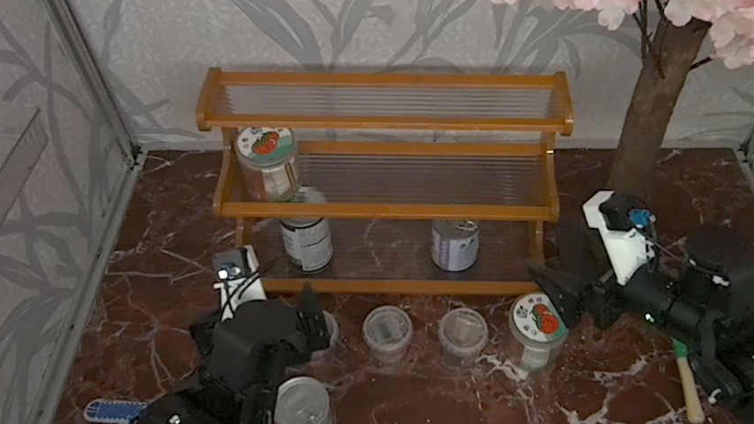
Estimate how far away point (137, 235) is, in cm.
111.2
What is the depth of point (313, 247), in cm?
98.8
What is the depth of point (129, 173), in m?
1.248
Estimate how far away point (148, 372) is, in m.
0.952
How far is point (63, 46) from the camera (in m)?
1.057
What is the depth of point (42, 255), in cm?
100.7
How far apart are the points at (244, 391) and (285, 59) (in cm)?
69.8
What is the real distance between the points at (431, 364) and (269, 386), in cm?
40.1
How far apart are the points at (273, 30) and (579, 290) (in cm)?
68.4
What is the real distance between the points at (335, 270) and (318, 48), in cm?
37.6
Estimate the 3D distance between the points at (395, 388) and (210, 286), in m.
0.342
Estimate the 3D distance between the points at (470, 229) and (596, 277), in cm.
33.7
